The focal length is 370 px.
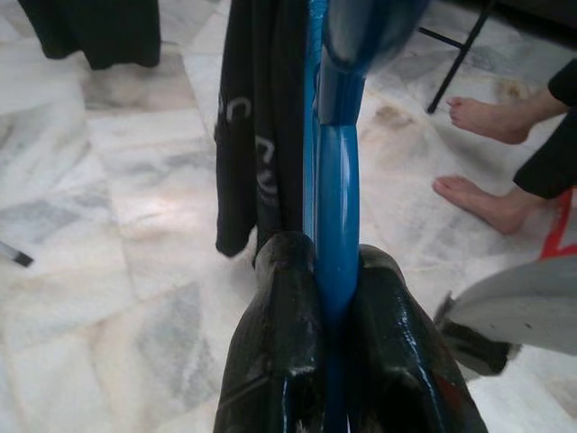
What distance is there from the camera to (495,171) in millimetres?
1036

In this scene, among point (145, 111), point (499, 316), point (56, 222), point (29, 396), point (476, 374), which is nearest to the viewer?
point (499, 316)

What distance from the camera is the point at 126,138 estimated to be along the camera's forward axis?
1015 mm

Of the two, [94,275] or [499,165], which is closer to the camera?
[94,275]

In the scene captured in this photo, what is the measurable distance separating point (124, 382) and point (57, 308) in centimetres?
23.2

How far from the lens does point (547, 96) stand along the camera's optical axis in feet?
2.708

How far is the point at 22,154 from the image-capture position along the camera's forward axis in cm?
98.0

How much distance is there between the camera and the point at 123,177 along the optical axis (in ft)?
3.149

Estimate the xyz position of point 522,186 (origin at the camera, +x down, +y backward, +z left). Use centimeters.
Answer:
(-6.9, -79.7, -51.5)

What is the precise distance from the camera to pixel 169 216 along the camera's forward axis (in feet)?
3.013

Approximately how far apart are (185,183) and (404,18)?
37.62 inches

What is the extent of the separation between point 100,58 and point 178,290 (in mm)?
685

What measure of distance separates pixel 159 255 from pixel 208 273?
0.129 metres

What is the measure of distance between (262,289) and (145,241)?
2.906 ft

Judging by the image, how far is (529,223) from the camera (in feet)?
3.161

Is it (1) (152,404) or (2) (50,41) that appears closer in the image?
(1) (152,404)

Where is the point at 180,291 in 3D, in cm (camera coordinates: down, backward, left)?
(17.1, -83.8, 25.0)

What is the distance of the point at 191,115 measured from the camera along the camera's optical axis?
1.061 meters

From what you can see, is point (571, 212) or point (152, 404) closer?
point (152, 404)

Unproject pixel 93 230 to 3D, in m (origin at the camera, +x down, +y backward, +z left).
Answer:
(0.032, -0.892, 0.482)

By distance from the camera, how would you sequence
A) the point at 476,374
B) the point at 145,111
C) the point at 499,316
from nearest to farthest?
the point at 499,316 < the point at 476,374 < the point at 145,111

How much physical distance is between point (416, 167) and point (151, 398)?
0.868 meters

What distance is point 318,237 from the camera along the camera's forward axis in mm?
71
